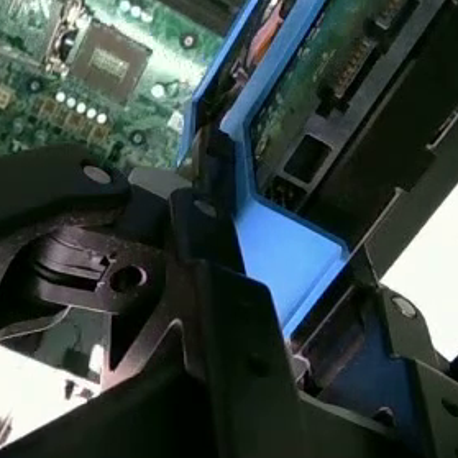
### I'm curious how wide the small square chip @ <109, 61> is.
4.2 centimeters.

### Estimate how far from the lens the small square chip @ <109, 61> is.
41.7 centimeters.

